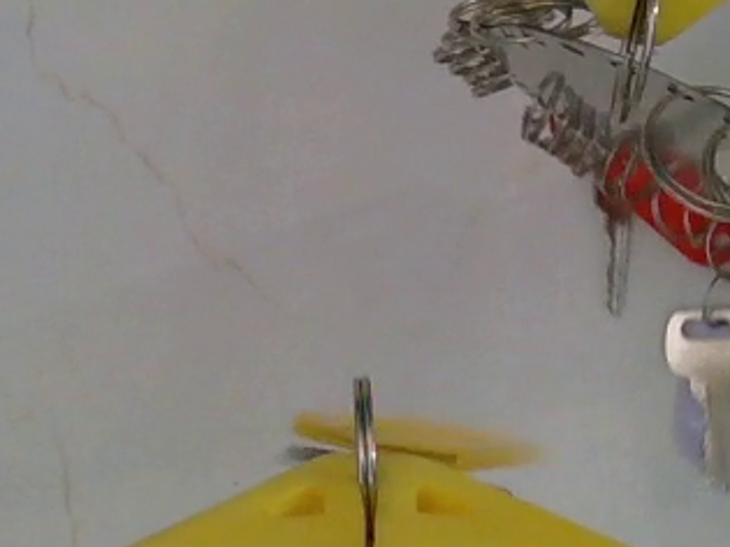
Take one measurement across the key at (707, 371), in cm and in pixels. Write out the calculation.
Actual size ~ 4.8 cm
Edges: (707, 311), (707, 473)
Size in pixels = 473 - 311 = 162 px
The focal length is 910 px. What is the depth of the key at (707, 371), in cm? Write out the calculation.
Depth = focal length * actual size / size in pixels = 910 * 4.8 / 162 = 27.0 cm
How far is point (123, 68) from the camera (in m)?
0.392
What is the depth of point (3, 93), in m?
0.417
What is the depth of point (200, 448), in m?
0.344
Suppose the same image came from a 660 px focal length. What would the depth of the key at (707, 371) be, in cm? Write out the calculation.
Depth = focal length * actual size / size in pixels = 660 * 4.8 / 162 = 19.6 cm
